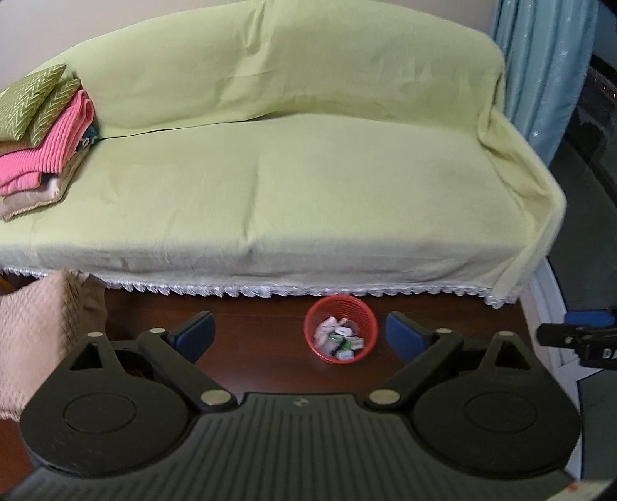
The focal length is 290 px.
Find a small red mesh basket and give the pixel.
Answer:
(372,320)

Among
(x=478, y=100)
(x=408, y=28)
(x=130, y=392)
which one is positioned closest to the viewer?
(x=130, y=392)

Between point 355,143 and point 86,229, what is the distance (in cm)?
91.9

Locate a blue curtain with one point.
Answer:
[540,77]

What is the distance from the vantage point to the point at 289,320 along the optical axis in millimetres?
979

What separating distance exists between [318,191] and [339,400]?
756 mm

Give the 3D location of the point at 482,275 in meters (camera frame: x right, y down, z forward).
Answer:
(0.599, 0.064, 0.854)

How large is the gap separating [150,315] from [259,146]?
29.33 inches

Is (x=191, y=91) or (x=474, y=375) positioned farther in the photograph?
(x=191, y=91)

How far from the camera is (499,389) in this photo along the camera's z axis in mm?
57

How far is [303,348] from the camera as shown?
0.92 m

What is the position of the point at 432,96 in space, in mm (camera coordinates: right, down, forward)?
(452, -576, 854)

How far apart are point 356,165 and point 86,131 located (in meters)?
1.07

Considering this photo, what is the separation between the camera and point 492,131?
876mm

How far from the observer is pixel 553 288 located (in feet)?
3.09

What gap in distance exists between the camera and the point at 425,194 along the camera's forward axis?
78.9cm

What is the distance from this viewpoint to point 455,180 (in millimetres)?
826

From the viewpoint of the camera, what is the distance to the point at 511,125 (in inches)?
30.98

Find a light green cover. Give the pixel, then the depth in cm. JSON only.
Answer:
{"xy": [309, 174], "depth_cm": 82.4}

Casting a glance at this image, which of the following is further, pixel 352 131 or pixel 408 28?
pixel 352 131

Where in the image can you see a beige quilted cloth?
[35, 332]
